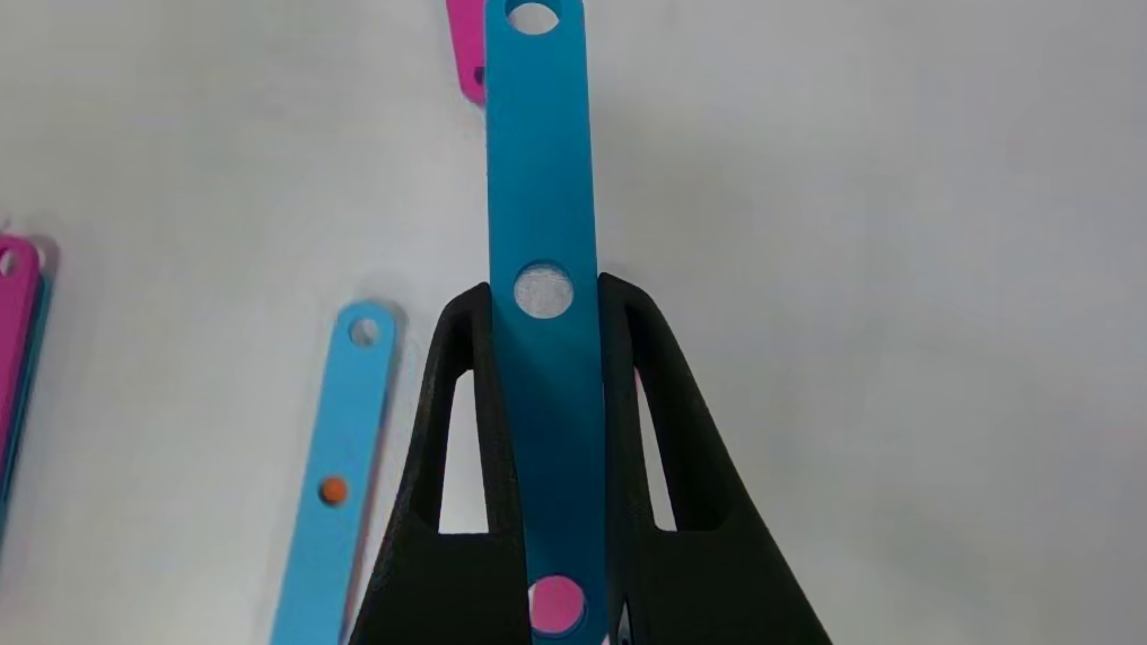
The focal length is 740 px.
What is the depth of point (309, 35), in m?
0.26
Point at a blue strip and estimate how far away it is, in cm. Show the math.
Position in the image: (540, 140)
Edge pixels: (494, 316), (598, 311)
Apparent size = √((598 − 494)² + (316 − 311)²) = 104 px
Real size ≈ 1.8 cm
Distance = focal length × real size ÷ apparent size = 740 × 1.8 ÷ 104 = 12.8 cm
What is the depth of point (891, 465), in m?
0.22
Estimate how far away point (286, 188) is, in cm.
25.4
